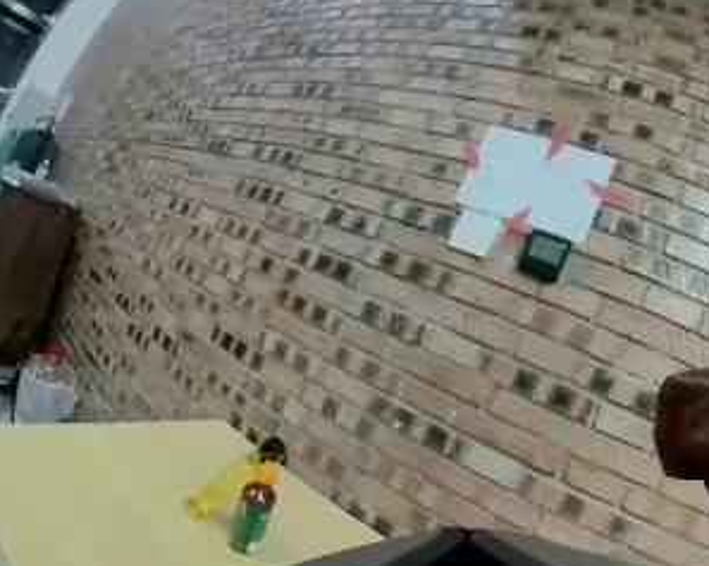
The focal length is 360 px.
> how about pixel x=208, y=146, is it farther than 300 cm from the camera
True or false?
false
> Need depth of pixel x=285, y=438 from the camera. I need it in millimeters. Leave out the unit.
855
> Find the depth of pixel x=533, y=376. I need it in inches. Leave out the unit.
23.7
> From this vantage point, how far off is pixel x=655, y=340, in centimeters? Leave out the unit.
50.3
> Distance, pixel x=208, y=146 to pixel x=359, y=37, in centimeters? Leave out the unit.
64.7
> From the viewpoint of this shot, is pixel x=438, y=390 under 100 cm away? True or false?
true
